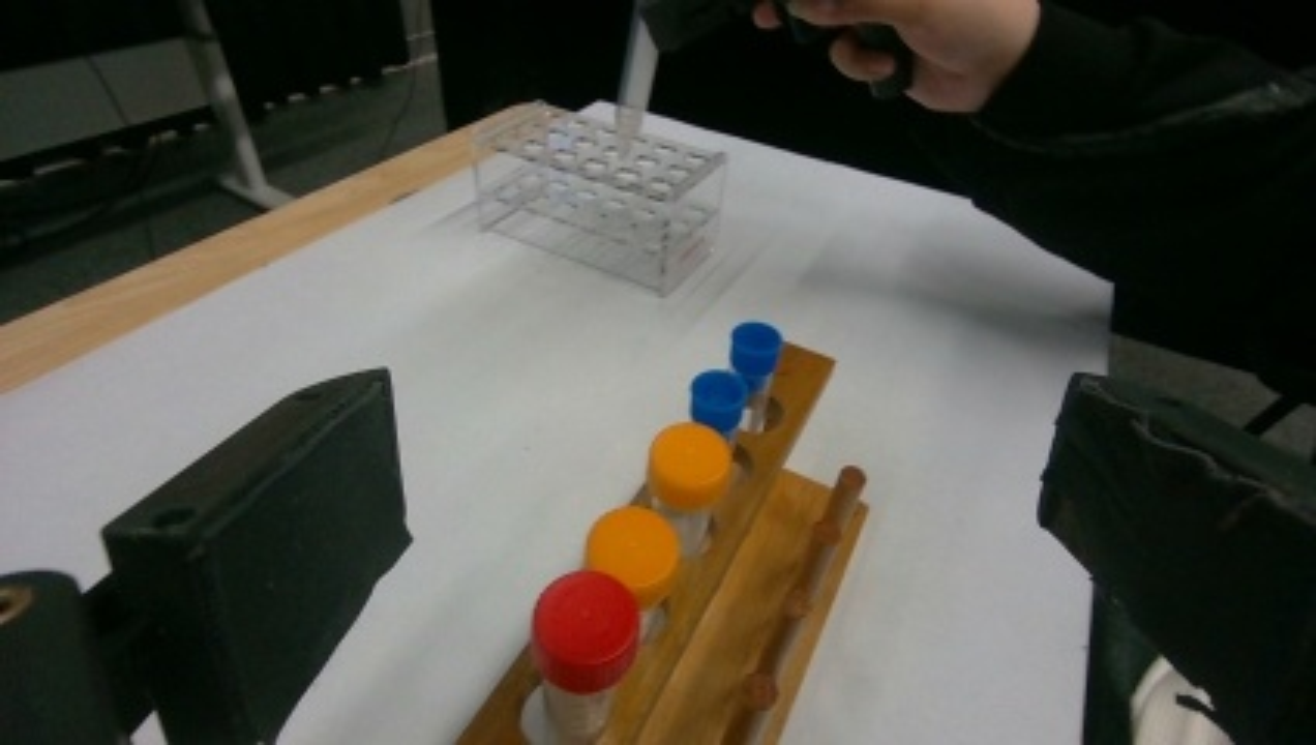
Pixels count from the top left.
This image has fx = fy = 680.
Input: Can I get the width of the red cap? Measure in centimeters. Roughly is fine. Just the number.
Output: 2
Input: need distance the wooden rack at column 706, row 690 to the red cap at column 588, row 613
Measure in centimeters. Roughly is fine. Just the number.
Output: 13
